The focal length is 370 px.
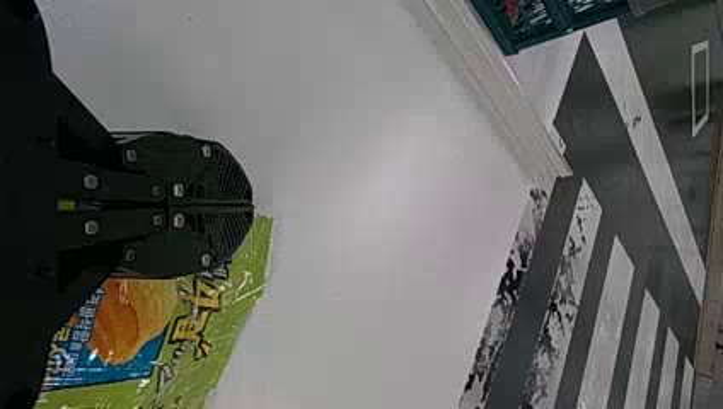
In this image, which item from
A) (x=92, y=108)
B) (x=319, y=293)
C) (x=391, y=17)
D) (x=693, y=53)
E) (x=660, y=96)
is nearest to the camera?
(x=92, y=108)

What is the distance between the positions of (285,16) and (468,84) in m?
0.20

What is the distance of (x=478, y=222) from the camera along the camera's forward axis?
387mm

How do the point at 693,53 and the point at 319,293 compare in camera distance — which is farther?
the point at 693,53

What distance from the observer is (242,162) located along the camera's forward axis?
0.23 metres

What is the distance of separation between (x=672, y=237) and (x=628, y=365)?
5.654 ft

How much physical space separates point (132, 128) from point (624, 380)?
149.19 inches

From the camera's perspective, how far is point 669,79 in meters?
3.78

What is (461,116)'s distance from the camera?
1.210 ft

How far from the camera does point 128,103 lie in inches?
7.47

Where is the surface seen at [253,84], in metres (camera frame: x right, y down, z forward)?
(-0.072, -0.075, 0.233)

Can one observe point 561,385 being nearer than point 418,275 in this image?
No

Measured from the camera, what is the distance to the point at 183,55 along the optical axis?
207 mm

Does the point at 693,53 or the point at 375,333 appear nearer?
the point at 375,333

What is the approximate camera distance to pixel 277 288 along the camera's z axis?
0.24m

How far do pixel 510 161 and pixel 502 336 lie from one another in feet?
5.26

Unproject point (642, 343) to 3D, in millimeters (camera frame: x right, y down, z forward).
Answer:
(2399, 1230, 3206)

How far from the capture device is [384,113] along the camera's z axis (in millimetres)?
304

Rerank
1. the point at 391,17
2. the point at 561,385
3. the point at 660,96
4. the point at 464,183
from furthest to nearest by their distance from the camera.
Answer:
the point at 660,96
the point at 561,385
the point at 464,183
the point at 391,17

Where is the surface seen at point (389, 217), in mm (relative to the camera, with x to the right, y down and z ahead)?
(18, 12, 306)

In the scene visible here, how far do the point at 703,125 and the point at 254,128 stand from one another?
657.7cm

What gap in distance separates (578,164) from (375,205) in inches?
97.43

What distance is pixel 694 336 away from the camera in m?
4.54
